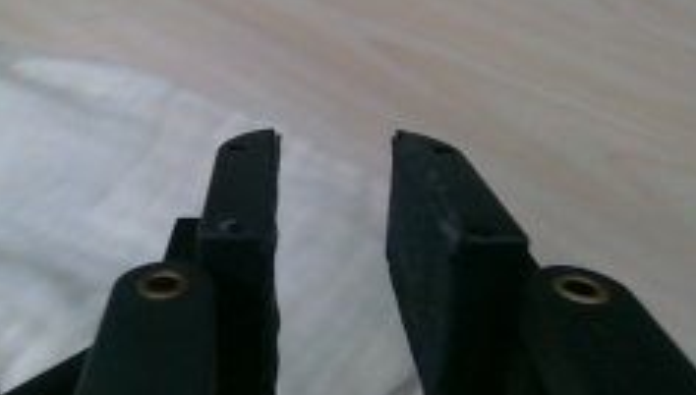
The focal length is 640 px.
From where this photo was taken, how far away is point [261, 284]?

7.3 centimeters.

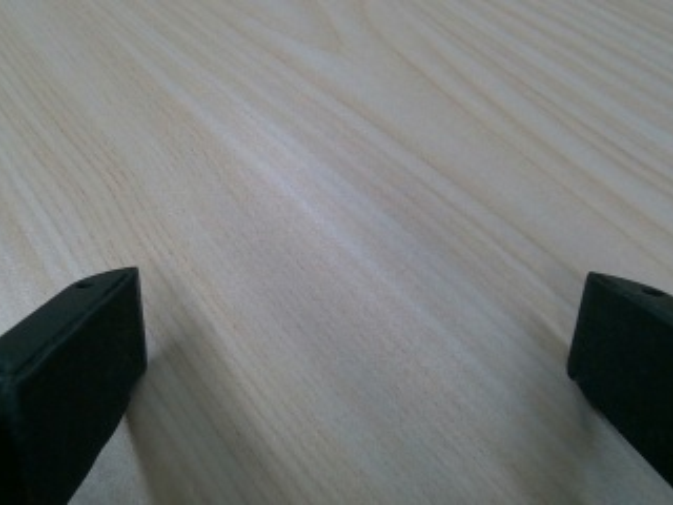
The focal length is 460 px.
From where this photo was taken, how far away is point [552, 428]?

9.5 centimeters.

